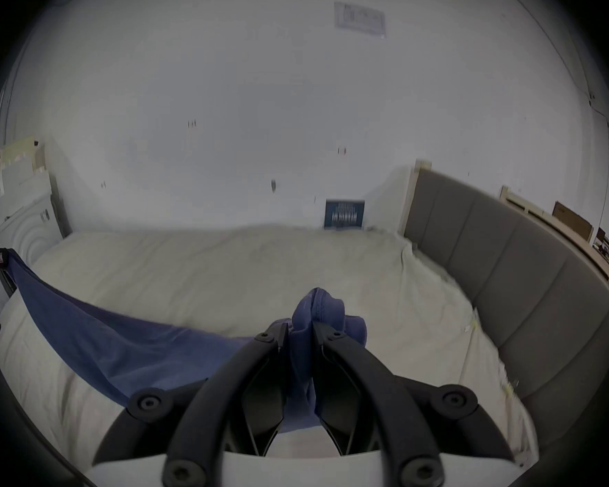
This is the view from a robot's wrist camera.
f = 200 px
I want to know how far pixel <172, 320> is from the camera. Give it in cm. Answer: 37.0
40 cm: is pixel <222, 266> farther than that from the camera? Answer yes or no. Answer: Yes.
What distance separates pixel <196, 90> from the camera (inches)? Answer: 21.3
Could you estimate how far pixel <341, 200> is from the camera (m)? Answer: 0.828
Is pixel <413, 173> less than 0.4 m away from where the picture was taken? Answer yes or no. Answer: No.
